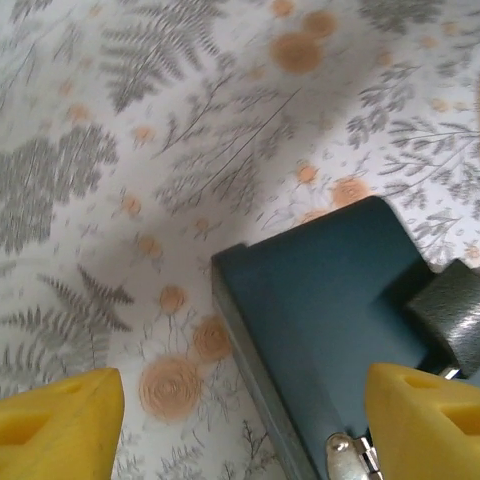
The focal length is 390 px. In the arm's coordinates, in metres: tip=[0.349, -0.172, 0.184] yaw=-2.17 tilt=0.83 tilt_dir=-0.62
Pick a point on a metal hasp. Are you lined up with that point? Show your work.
Metal hasp: at (348, 455)
Going straight down, the gripper lands at: (238, 389)
Error right in the picture: about 0.033 m
Error up in the picture: about -0.022 m
Picture right, in the arm's axes = (cos(yaw), sin(yaw)) = (cos(-2.17), sin(-2.17)) = (-0.564, -0.826)
Picture up, in the arm's axes = (-sin(yaw), cos(yaw)) = (0.826, -0.564)
Move = error right * picture right + error up * picture up = 0.033 * (-0.564, -0.826) + (-0.022) * (0.826, -0.564) = (-0.037, -0.015) m
Goal = tip + move = (0.349, -0.172) + (-0.037, -0.015) = (0.312, -0.187) m
Length of the move = sqrt((-0.037)^2 + (-0.015)^2) = 0.040 m
Lined up (within 0.02 m)? 0.040 >= 0.02, so no
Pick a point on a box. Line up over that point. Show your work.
Box: at (313, 320)
Going straight down, the gripper lands at: (238, 389)
Error right in the picture: about 0.026 m
Error up in the picture: about 0.022 m
Picture right, in the arm's axes = (cos(yaw), sin(yaw)) = (cos(-2.17), sin(-2.17)) = (-0.564, -0.826)
Picture up, in the arm's axes = (-sin(yaw), cos(yaw)) = (0.826, -0.564)
Move = error right * picture right + error up * picture up = 0.026 * (-0.564, -0.826) + 0.022 * (0.826, -0.564) = (0.004, -0.034) m
Goal = tip + move = (0.349, -0.172) + (0.004, -0.034) = (0.353, -0.206) m
Length of the move = sqrt(0.004^2 + (-0.034)^2) = 0.034 m
Lined up to begin with (within 0.02 m)? 0.034 >= 0.02, so no
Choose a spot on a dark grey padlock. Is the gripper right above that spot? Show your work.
Dark grey padlock: at (461, 318)
Going straight down, the gripper lands at: (238, 389)
Error right in the picture: about 0.074 m
Error up in the picture: about 0.019 m
Picture right, in the arm's axes = (cos(yaw), sin(yaw)) = (cos(-2.17), sin(-2.17)) = (-0.564, -0.826)
Picture up, in the arm's axes = (-sin(yaw), cos(yaw)) = (0.826, -0.564)
Move = error right * picture right + error up * picture up = 0.074 * (-0.564, -0.826) + 0.019 * (0.826, -0.564) = (-0.026, -0.072) m
Goal = tip + move = (0.349, -0.172) + (-0.026, -0.072) = (0.323, -0.244) m
Length of the move = sqrt((-0.026)^2 + (-0.072)^2) = 0.077 m
Lined up (within 0.02 m)? 0.077 >= 0.02, so no
